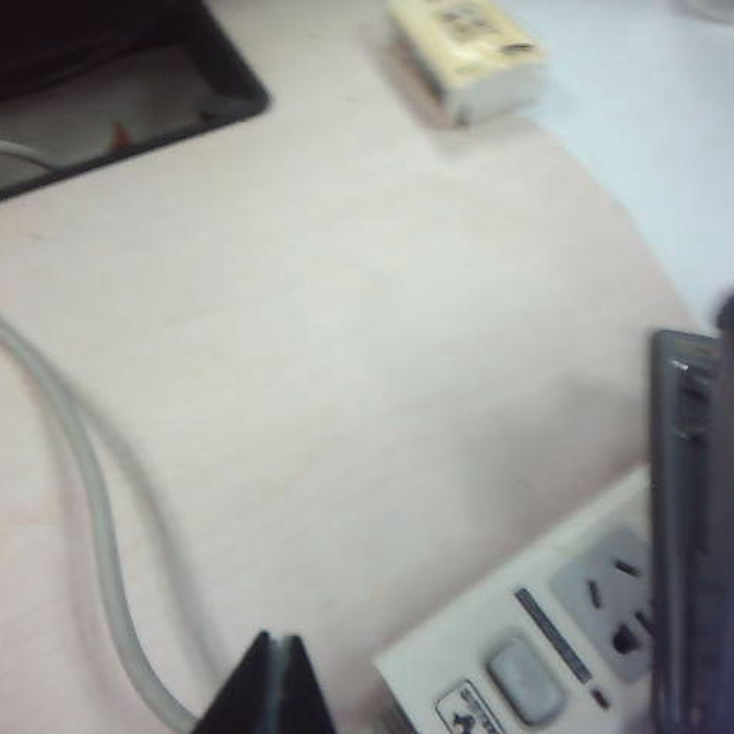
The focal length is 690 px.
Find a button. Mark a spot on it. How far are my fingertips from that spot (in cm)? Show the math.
Where the fingertips would meet: pixel (278, 647), depth ≈ 9.5 cm
Button: pixel (526, 682), depth ≈ 19.3 cm
Forward = object depth - fingertip depth = 19.3 - 9.5 = 9.8 cm
Right of the fingertips ≈ 5.9 cm
Down from the fingertips ≈ 4.9 cm
Distance = sqrt(forward^2 + right^2 + down^2) = sqrt(9.8^2 + 5.9^2 + 4.9^2) = 12.4 cm
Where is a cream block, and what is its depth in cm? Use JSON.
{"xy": [468, 54], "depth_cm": 34.1}
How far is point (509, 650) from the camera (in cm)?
19.7
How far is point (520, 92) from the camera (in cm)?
35.4
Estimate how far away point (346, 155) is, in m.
0.346
